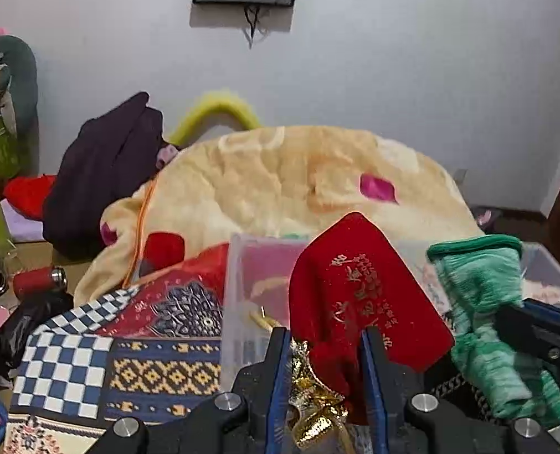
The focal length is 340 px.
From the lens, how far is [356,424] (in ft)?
0.37

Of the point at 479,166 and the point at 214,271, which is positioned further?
the point at 479,166

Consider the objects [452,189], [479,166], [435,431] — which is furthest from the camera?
[479,166]

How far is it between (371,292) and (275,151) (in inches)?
24.76

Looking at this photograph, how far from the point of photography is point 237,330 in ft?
0.51

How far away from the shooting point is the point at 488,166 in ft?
5.58

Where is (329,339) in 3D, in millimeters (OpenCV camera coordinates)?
(17, 39, 112)

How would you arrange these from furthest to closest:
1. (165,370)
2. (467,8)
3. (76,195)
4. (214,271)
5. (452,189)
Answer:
(467,8) > (452,189) > (76,195) > (214,271) > (165,370)

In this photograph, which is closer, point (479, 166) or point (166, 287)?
point (166, 287)

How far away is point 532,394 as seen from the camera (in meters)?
0.11

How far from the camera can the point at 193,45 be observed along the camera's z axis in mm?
1249

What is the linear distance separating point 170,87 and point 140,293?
4.017 ft

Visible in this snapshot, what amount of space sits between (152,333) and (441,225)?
575mm

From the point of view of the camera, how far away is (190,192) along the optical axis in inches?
25.76

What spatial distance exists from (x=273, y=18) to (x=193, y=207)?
1028 mm

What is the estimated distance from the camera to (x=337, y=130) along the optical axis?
0.78 m

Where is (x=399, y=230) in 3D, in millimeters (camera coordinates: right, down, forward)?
(203, 4, 560)

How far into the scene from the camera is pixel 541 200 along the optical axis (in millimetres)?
1883

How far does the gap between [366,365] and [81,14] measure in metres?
1.65

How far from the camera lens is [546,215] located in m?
1.88

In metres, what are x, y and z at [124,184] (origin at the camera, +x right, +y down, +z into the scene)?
(-0.330, -0.092, 0.664)

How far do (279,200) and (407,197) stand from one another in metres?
0.28

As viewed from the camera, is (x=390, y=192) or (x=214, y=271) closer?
(x=214, y=271)
